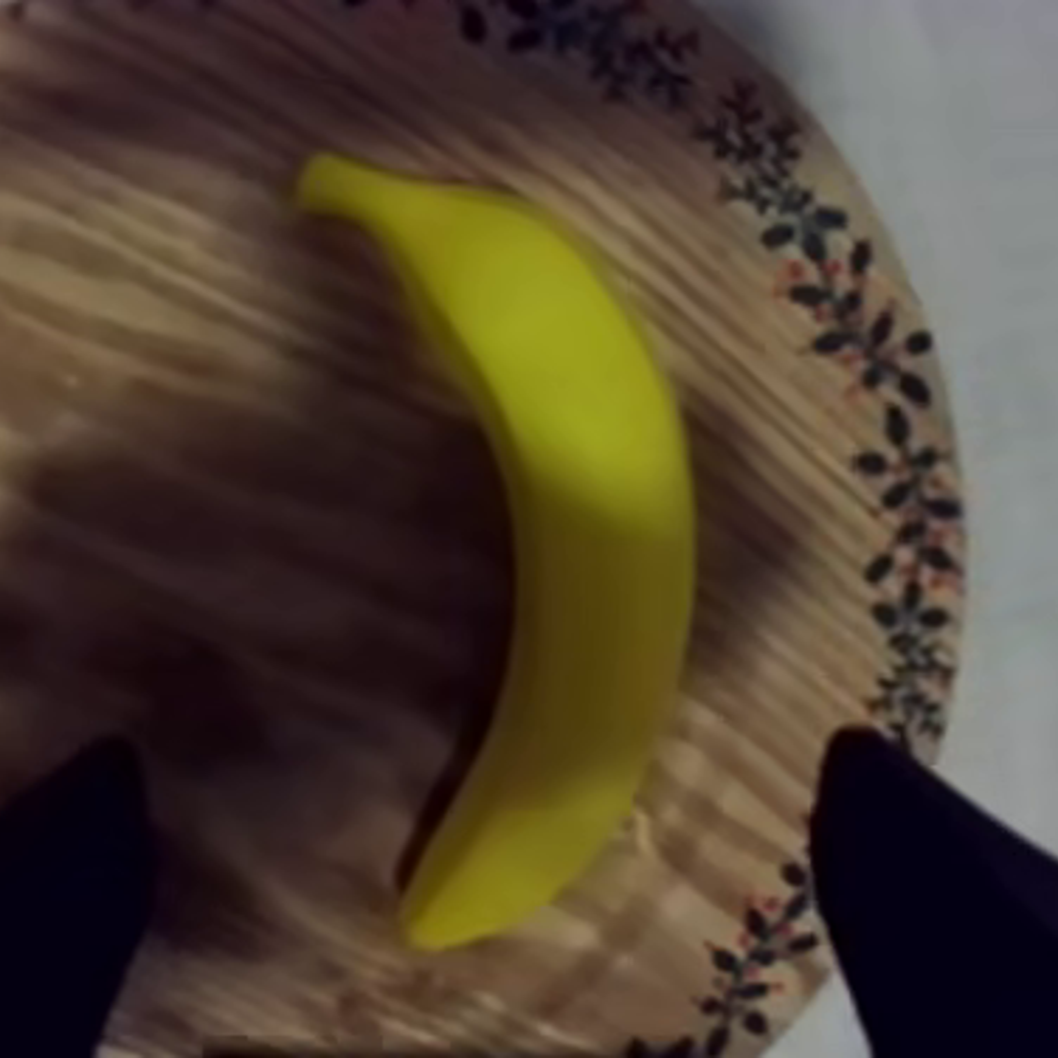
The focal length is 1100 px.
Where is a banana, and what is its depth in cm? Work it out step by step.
Location: (578, 505)
Edge pixels: (473, 186), (572, 882)
Size in pixels = sqrt((572 - 473)**2 + (882 - 186)**2) = 703 px
True size ~ 12.2 cm
Distance = focal length * true size / size in pixels = 1100 * 12.2 / 703 = 19.1 cm
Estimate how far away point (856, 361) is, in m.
0.209
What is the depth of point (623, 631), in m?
0.179
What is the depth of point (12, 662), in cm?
18.6
